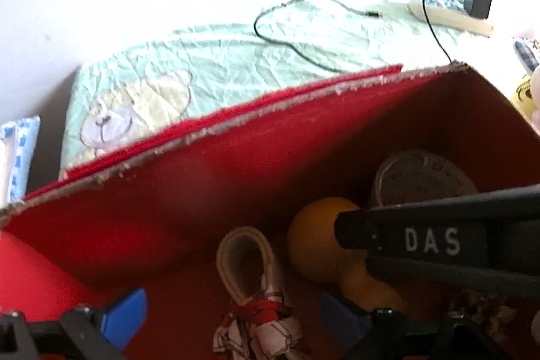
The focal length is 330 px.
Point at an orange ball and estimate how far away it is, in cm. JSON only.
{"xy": [317, 254], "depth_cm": 18.8}
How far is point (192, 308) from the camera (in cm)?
22.8
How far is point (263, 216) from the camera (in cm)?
21.3
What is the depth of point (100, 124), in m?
0.36
